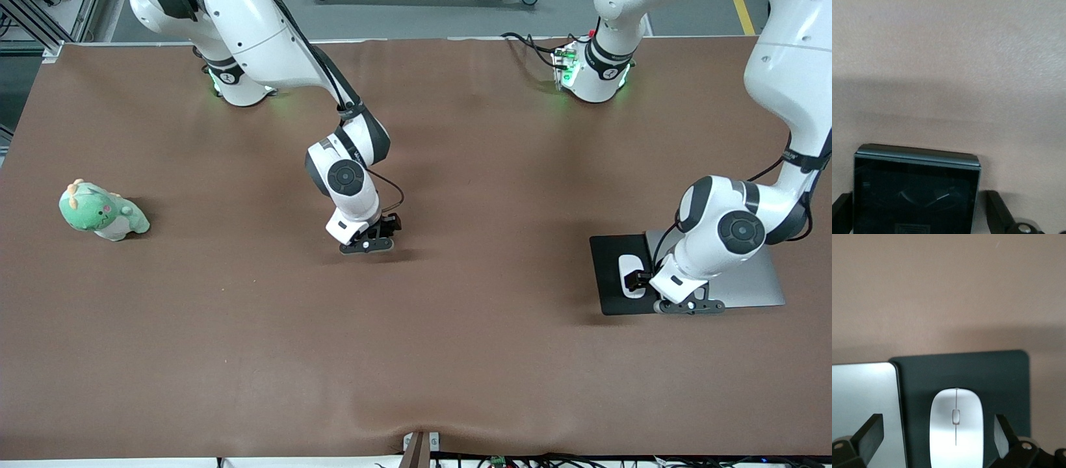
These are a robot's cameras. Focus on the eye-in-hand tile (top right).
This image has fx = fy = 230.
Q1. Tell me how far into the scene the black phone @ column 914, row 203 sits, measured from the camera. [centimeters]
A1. About 13.0 centimeters.

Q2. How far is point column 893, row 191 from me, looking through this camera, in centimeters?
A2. That's 12.8 centimeters.

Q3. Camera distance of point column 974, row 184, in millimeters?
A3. Depth: 129 millimeters.

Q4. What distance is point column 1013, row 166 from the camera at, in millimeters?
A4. I'd estimate 142 millimeters.

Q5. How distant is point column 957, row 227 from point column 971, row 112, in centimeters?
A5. approx 6.9 centimeters

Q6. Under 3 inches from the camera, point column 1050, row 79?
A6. No.

